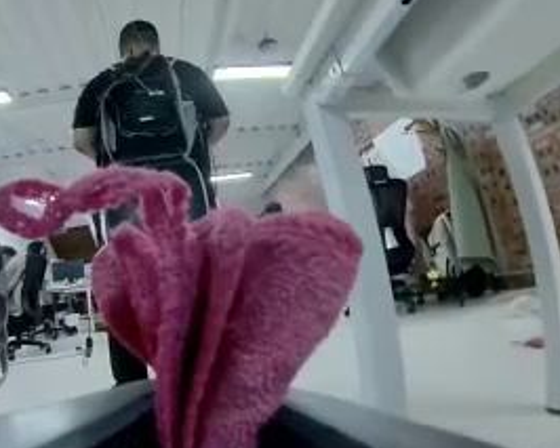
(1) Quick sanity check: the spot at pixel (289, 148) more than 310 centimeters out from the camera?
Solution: Yes
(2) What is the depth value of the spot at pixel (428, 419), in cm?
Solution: Roughly 74.0 centimeters
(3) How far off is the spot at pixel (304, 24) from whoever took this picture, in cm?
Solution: Roughly 305.5 centimeters
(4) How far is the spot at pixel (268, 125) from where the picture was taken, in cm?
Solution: Roughly 513.6 centimeters
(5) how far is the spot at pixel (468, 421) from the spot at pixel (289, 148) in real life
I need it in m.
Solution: Roughly 5.226 meters
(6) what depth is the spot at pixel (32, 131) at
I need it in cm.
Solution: Roughly 338.7 centimeters
